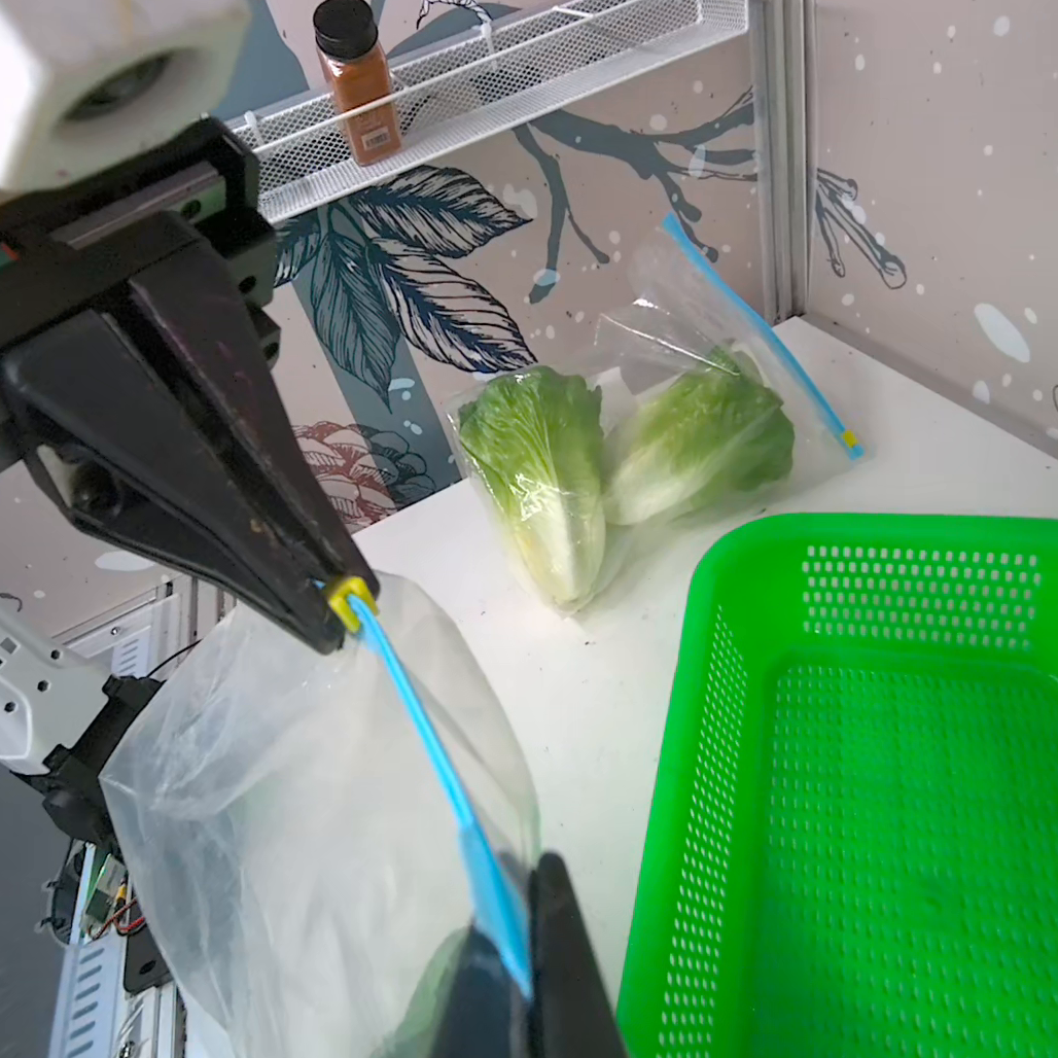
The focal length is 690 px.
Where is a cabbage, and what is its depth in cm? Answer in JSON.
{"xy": [532, 441], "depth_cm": 55.9}
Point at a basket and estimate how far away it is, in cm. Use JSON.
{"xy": [999, 887], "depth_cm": 37.4}
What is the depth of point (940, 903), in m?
0.38
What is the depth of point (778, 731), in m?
0.47
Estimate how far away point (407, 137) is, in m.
0.60
